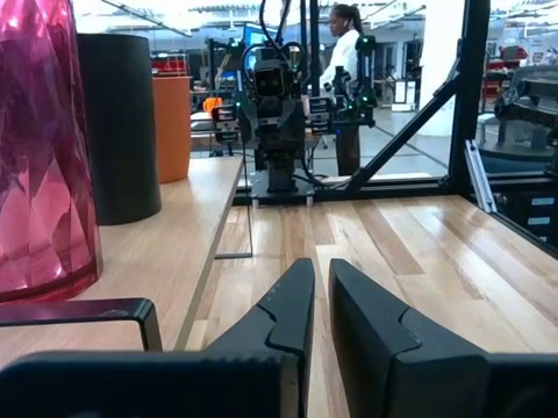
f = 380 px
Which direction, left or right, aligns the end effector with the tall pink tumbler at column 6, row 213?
left

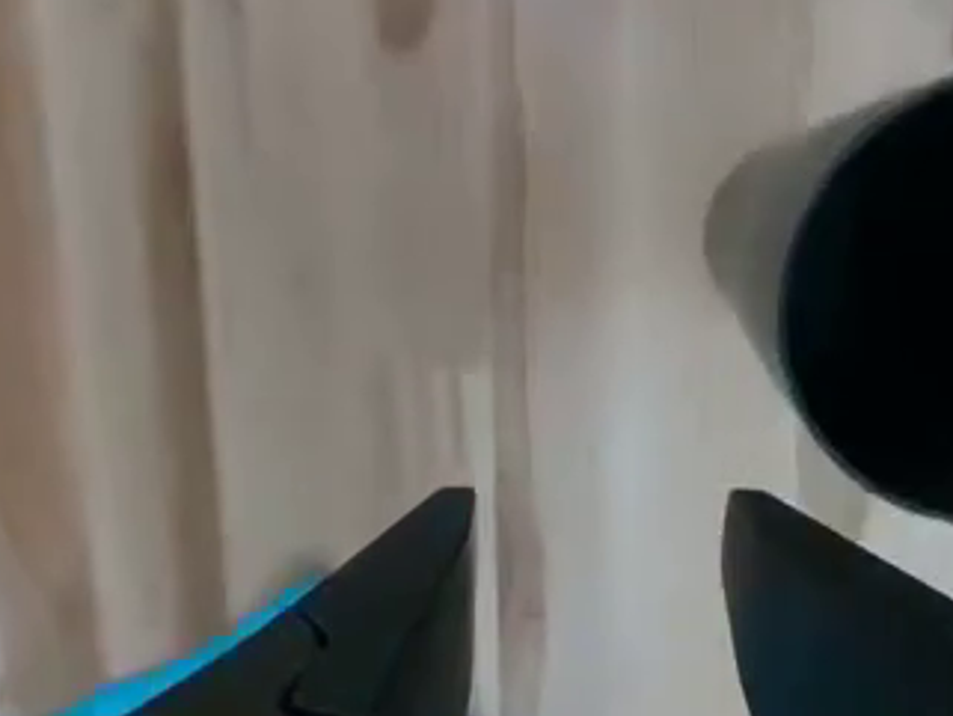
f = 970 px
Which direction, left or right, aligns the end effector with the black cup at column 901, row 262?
right

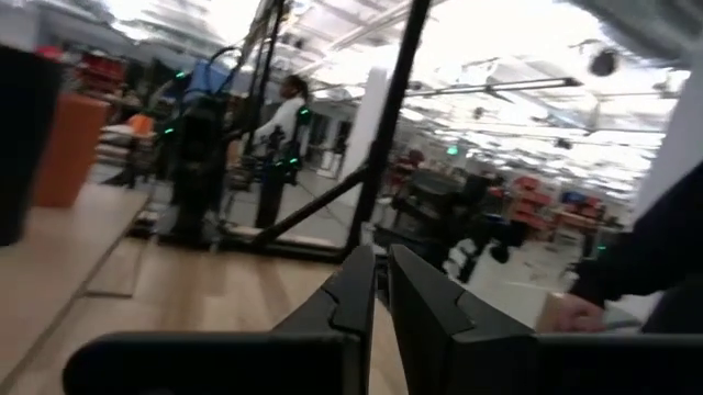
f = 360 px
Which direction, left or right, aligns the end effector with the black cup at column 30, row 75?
left

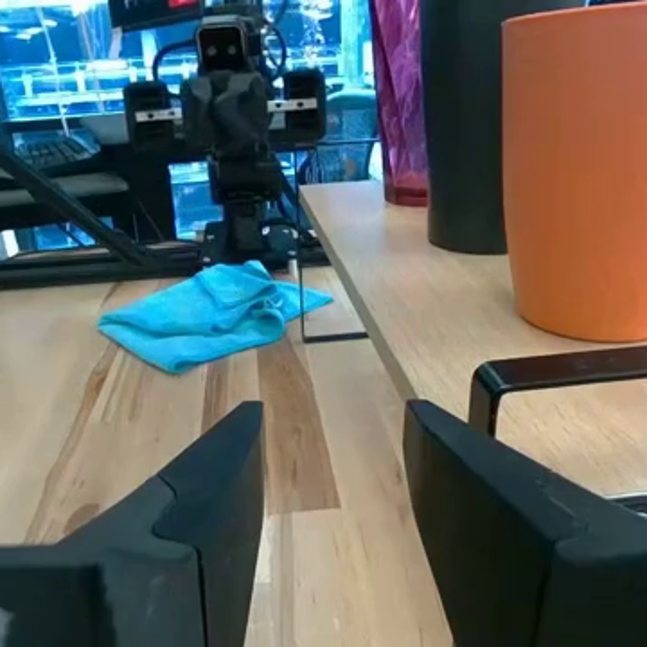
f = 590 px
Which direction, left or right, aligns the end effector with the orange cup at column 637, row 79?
right

